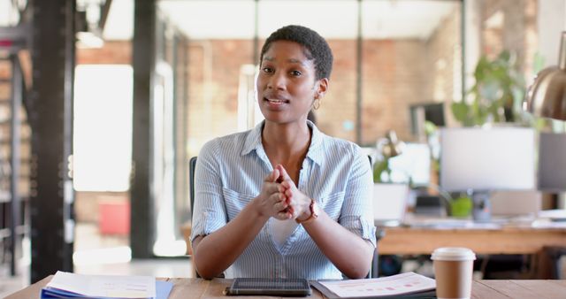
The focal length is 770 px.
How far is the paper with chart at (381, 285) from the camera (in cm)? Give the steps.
Edge pixels: (316, 290), (435, 279)
Physical size ~ 26.3 cm
Apparent size = sqrt((435 - 316)**2 + (290 - 279)**2) = 120 px
Distance = focal length * physical size / apparent size = 770 * 26.3 / 120 = 168.8 cm
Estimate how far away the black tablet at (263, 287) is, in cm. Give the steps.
Edge pixels: (226, 288), (311, 290)
Physical size ~ 18.4 cm
Apparent size = sqrt((311 - 226)**2 + (290 - 288)**2) = 85 px
Distance = focal length * physical size / apparent size = 770 * 18.4 / 85 = 166.7 cm
